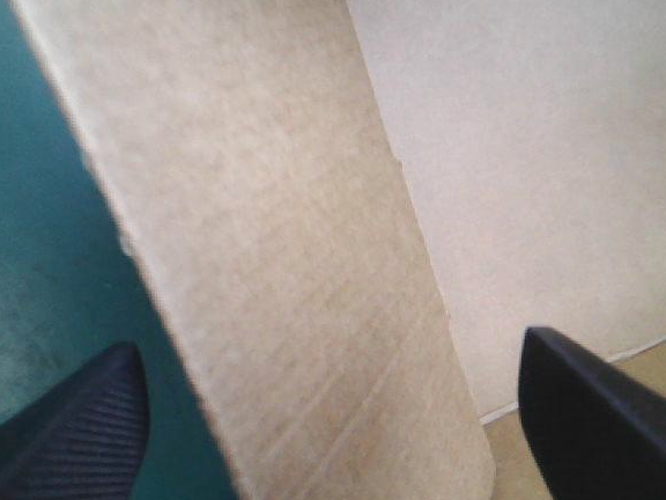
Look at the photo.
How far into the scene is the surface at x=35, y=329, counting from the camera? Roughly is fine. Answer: Roughly 20 centimetres
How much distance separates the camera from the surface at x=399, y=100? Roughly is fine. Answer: Roughly 21 centimetres
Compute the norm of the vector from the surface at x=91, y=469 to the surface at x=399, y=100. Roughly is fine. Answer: Roughly 16 centimetres
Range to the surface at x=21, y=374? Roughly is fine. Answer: Roughly 20 centimetres
